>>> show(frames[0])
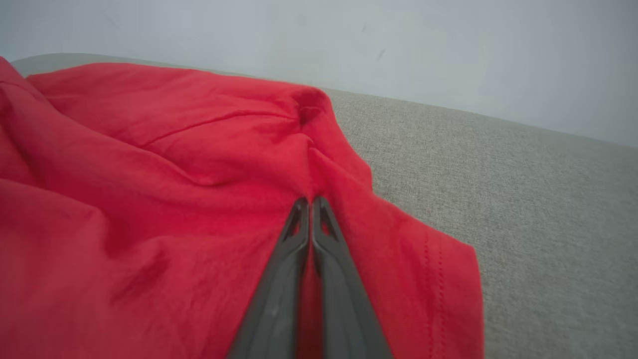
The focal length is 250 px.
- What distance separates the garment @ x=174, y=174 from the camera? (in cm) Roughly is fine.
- I'd estimate 13 centimetres.
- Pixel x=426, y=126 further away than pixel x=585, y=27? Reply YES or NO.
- NO
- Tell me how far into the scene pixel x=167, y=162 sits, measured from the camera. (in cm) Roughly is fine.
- 13 centimetres, roughly.
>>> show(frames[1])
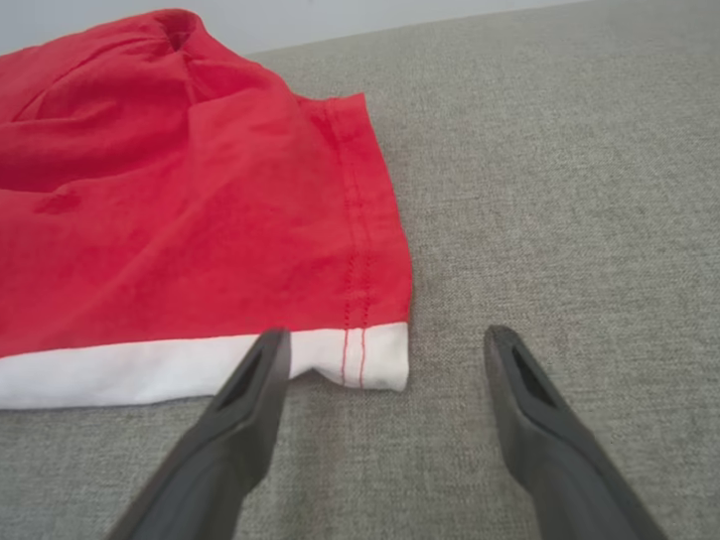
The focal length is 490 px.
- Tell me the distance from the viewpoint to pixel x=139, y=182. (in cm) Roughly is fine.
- 20 centimetres from the camera.
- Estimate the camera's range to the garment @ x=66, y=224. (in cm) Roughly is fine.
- 18 centimetres.
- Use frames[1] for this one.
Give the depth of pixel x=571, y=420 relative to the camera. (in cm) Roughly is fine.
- Depth: 8 centimetres.
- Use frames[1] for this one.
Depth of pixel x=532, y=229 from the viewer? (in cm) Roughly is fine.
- The camera is 15 centimetres from pixel x=532, y=229.
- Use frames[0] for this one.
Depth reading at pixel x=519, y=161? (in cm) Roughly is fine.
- It's 17 centimetres away.
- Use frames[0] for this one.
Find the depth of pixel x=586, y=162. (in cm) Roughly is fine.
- Maybe 17 centimetres.
